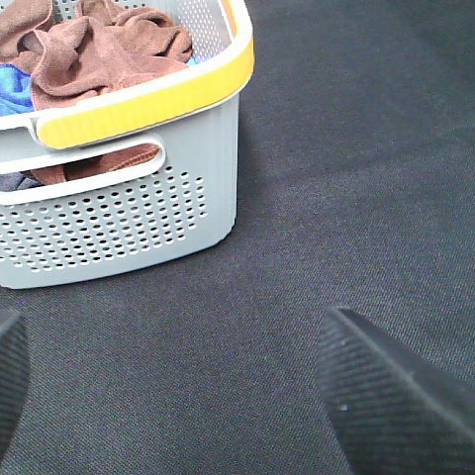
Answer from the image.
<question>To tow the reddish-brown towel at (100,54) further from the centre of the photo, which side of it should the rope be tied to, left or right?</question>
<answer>left</answer>
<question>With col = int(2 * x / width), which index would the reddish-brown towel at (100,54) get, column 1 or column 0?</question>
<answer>column 0</answer>
